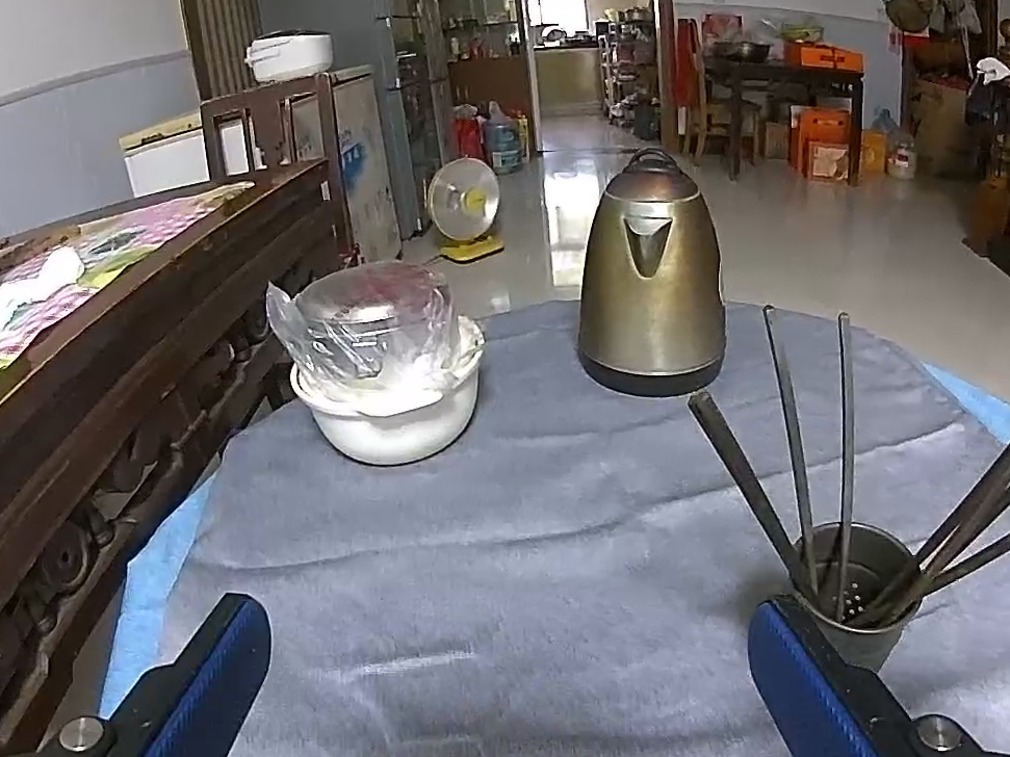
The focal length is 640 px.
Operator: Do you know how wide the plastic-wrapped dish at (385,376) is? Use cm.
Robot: 17.9 cm
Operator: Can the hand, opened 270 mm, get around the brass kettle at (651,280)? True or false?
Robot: true
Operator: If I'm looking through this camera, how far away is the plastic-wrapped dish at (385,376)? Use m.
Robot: 0.517 m
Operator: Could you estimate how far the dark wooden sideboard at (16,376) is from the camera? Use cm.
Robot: 38.3 cm
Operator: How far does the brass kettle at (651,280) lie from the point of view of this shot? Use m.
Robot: 0.571 m
